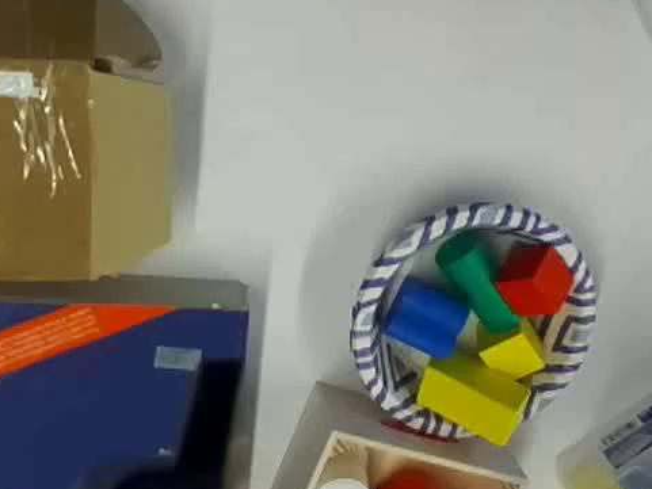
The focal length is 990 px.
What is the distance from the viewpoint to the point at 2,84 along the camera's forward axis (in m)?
0.480

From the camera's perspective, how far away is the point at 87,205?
1.692ft

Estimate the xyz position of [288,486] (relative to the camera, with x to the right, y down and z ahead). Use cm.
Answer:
(-2.4, 15.4, 62.3)

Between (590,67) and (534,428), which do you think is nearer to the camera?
(590,67)

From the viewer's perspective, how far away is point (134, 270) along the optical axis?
0.585 meters

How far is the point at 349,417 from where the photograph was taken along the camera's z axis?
617 millimetres

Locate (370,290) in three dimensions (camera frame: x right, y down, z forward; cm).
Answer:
(2.6, 2.7, 57.7)

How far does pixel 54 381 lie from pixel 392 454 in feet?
0.678

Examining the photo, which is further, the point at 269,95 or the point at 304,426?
the point at 304,426

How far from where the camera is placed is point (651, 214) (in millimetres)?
629

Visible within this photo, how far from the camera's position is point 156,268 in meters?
0.587

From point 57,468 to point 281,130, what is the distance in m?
0.236

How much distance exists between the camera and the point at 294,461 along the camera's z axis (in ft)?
2.069

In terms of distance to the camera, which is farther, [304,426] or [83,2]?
[304,426]

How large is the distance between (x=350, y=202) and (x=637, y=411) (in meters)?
0.256

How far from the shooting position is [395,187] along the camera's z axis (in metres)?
0.595

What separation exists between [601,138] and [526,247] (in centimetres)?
7.9

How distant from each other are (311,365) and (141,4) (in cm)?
24.0

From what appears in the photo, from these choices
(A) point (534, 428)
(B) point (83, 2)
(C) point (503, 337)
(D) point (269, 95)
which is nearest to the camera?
(B) point (83, 2)

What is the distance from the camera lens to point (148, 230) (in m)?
0.532

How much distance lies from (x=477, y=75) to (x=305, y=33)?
0.340 feet

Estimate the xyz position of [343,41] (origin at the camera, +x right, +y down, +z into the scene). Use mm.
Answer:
(10, -114, 562)

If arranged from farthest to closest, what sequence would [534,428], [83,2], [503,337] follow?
[534,428]
[503,337]
[83,2]
